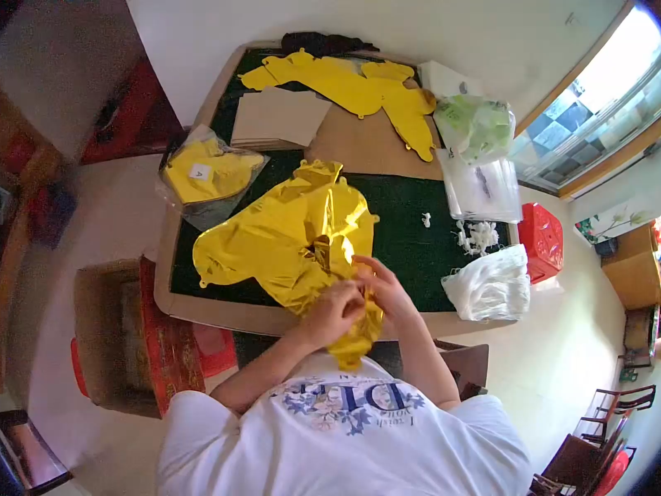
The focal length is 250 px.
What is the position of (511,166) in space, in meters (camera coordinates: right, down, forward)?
(0.585, -0.260, 0.635)

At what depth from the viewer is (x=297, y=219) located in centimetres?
47.8

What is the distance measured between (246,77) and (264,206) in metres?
0.467

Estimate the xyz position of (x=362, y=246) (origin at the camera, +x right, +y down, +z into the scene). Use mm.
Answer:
(64, -2, 497)

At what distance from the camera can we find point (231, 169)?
528mm

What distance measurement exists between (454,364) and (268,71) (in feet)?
3.993

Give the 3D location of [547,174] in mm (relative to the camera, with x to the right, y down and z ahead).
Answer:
(2174, -728, 1756)

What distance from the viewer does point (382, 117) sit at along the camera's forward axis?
0.637 meters

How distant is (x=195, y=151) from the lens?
52.5 centimetres

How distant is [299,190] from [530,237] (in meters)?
1.070

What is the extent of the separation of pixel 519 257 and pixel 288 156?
0.666m

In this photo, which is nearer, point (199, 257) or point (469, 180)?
point (199, 257)

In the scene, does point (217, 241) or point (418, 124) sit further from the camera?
point (418, 124)

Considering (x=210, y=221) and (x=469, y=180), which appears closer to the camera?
(x=210, y=221)

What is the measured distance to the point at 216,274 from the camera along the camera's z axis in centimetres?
43.7

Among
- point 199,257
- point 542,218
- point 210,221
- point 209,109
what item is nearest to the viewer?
point 199,257

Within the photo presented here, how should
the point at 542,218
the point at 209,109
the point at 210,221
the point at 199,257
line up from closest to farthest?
the point at 199,257, the point at 210,221, the point at 209,109, the point at 542,218

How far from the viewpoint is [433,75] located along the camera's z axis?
0.700 m

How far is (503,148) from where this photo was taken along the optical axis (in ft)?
1.881

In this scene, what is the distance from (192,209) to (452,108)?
2.531 feet

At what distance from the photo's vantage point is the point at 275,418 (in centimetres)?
23.0

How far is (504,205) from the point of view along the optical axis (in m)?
0.594

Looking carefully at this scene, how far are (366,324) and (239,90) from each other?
0.697 meters
